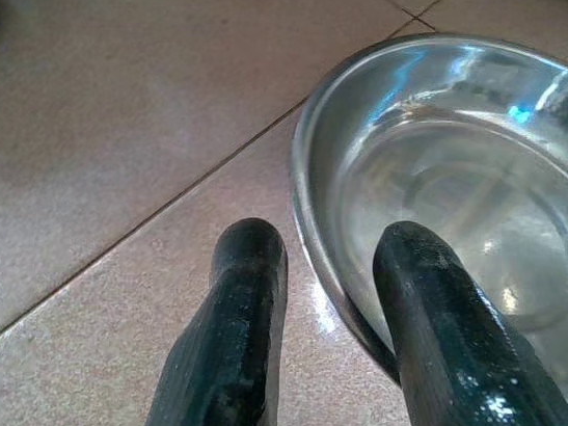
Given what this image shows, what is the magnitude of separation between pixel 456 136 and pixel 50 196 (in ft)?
0.55

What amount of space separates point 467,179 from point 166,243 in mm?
127

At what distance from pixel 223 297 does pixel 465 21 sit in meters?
0.24

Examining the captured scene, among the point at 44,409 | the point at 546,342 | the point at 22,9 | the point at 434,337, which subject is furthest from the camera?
the point at 22,9

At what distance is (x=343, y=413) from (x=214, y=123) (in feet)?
0.41

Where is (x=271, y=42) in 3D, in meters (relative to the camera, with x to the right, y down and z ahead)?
(-0.006, -0.087, 0.216)

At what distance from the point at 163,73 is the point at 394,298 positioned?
6.37 inches

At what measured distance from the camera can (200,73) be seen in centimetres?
20.0

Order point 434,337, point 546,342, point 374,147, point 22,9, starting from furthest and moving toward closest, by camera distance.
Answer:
1. point 22,9
2. point 374,147
3. point 546,342
4. point 434,337

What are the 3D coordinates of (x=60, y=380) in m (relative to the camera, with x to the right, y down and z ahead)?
(-0.067, 0.051, 0.128)

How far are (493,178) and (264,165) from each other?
101 millimetres

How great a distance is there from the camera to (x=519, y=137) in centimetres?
18.5

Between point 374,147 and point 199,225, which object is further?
point 374,147

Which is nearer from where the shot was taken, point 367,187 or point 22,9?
point 367,187

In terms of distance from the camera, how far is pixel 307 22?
227mm

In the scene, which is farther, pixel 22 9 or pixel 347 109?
pixel 22 9

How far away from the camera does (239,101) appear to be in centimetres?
19.2

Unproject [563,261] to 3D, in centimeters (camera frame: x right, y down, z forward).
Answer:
(11.4, 2.0, 16.5)

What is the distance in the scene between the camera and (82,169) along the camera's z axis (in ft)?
0.55

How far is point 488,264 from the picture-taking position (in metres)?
0.16

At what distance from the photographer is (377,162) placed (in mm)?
178

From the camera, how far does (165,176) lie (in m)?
0.17

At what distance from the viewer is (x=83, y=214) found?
157 mm
